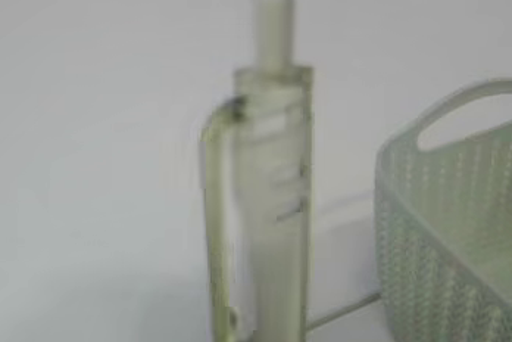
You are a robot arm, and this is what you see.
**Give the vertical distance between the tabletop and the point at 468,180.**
roughly 5.3 centimeters

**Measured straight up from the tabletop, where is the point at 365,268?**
roughly 0.0 centimeters

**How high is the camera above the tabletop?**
roughly 25.9 centimeters

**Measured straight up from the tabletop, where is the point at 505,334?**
roughly 7.8 centimeters

